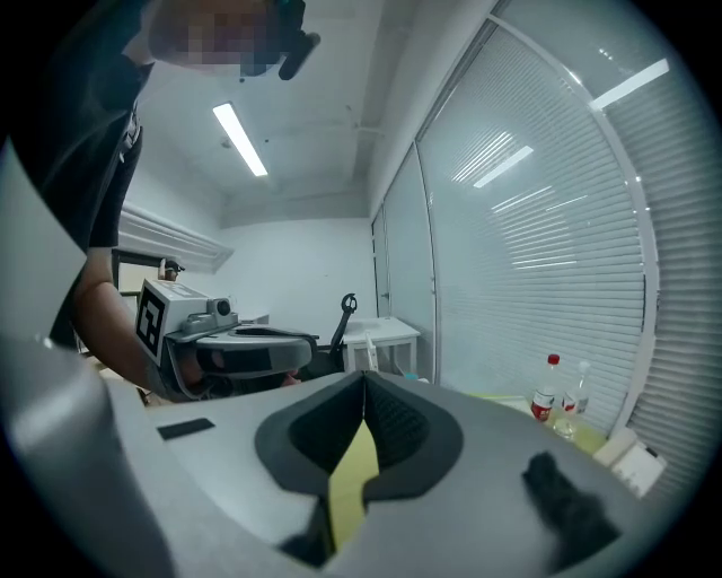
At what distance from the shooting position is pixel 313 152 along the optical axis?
2457 mm

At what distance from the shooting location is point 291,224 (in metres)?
3.138

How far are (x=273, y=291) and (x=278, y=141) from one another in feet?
8.619

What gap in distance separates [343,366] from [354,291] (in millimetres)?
1883

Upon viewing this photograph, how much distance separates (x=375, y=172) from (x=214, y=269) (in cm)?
364.7

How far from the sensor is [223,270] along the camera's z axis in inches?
114.90

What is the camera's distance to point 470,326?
849mm

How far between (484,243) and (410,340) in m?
0.898

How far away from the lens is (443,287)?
109.3cm

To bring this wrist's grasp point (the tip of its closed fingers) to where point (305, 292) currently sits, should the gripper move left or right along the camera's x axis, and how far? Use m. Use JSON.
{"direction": "left", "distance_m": 1.088}

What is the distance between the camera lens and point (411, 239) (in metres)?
1.543

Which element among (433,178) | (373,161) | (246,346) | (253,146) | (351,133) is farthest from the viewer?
(373,161)

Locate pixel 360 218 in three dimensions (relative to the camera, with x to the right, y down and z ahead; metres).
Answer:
(-0.047, -1.418, 3.322)

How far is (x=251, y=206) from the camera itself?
9.911 feet

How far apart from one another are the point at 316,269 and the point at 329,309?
32.27 inches

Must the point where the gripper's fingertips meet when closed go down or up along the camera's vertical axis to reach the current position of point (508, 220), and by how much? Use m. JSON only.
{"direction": "up", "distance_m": 0.338}

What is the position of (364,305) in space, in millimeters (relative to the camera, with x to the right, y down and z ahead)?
(43, 335, 3299)

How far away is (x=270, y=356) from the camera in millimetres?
122

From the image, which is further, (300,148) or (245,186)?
(245,186)

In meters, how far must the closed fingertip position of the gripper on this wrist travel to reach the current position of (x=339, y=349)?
1.490

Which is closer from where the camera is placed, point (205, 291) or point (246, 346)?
point (246, 346)

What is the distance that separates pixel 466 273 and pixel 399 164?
1.418m

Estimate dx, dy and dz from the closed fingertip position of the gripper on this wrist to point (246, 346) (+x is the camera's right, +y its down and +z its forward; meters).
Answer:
(-0.087, -0.006, 0.012)

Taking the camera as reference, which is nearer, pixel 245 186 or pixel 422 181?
pixel 422 181

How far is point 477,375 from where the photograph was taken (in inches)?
30.67

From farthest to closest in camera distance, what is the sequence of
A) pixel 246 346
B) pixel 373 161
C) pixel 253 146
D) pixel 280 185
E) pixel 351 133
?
pixel 280 185 → pixel 373 161 → pixel 351 133 → pixel 253 146 → pixel 246 346

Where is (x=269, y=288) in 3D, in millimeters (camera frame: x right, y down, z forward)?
(-1805, 5, 3050)
